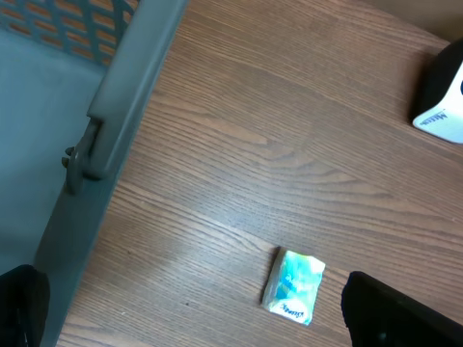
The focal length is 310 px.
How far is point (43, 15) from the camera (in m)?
0.319
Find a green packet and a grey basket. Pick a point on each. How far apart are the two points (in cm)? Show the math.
Green packet: pixel (294, 280), depth: about 35.2 cm
Grey basket: pixel (3, 66), depth: about 37.8 cm
Difference across the image: about 42.7 cm
Depth difference = 37.8 - 35.2 = 2.6 cm
Distance = sqrt(difference across the image^2 + depth difference^2) = sqrt(42.7^2 + 2.6^2) = 42.8 cm
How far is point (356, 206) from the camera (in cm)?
40.8
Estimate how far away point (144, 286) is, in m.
0.364
